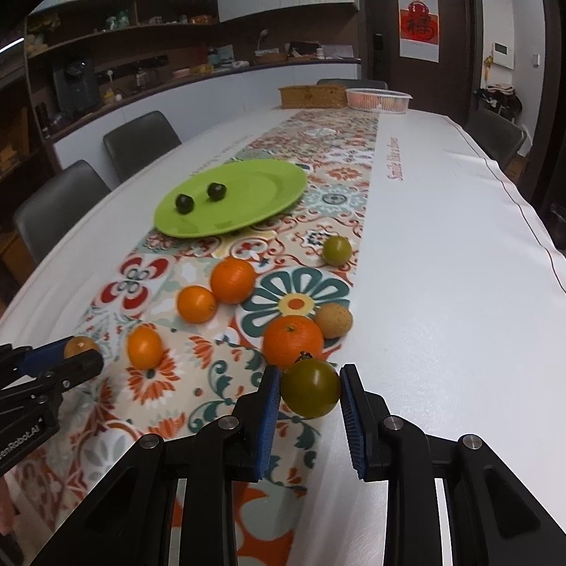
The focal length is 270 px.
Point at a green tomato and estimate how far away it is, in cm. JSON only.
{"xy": [309, 385], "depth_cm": 10.9}
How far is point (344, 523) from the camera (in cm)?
11.4
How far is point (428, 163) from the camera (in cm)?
42.7
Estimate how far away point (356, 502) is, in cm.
12.3
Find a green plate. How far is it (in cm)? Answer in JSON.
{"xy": [261, 187], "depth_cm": 35.9}
